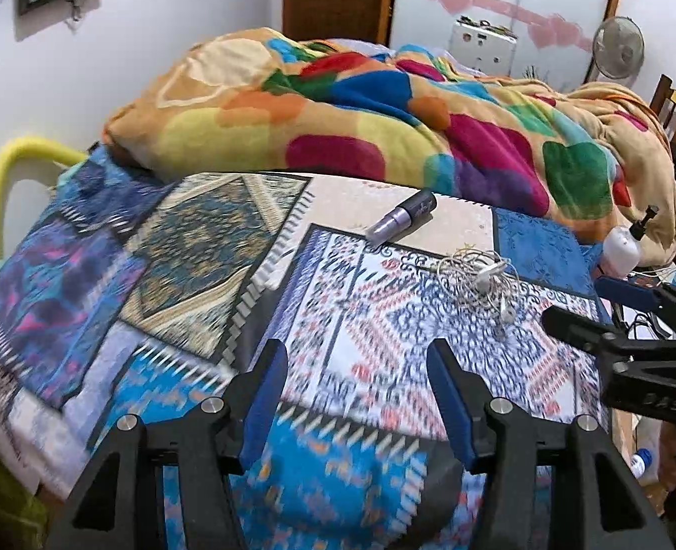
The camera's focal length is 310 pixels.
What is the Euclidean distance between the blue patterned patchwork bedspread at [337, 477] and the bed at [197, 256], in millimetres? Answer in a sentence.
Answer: The distance of the blue patterned patchwork bedspread at [337, 477] from the bed at [197, 256] is about 232 mm.
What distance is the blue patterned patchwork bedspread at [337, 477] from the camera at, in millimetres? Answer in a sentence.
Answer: The estimated depth of the blue patterned patchwork bedspread at [337, 477] from the camera is 169 mm.
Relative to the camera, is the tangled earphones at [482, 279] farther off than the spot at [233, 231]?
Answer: no
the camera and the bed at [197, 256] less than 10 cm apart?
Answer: no
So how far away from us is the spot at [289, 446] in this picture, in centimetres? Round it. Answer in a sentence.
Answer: The z-distance from the camera to the spot at [289, 446] is 18 cm.
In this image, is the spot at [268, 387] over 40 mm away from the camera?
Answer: yes
